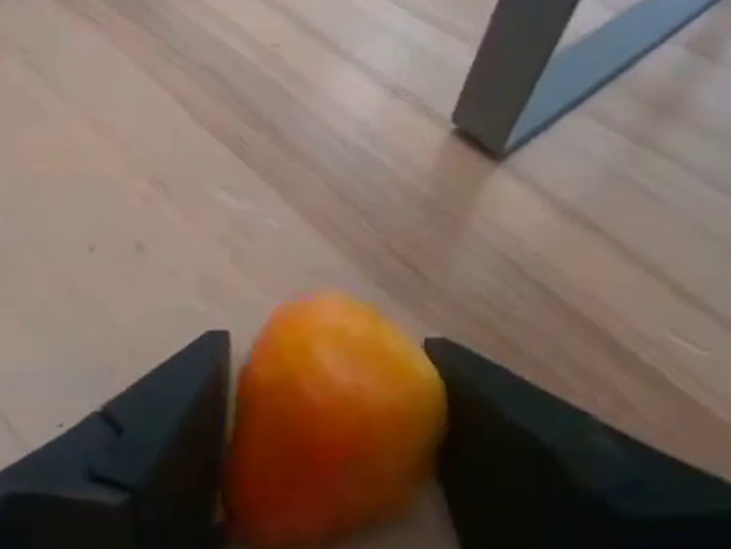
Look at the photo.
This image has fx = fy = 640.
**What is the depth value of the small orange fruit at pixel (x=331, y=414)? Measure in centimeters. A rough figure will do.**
8 centimeters

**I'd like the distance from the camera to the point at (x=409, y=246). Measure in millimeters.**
138 millimeters

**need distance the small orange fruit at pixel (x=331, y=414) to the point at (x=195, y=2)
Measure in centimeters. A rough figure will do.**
14 centimeters

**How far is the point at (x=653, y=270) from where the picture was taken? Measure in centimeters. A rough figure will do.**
15 centimeters

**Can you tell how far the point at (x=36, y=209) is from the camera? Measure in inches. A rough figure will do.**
5 inches

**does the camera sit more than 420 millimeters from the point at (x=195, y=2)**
No

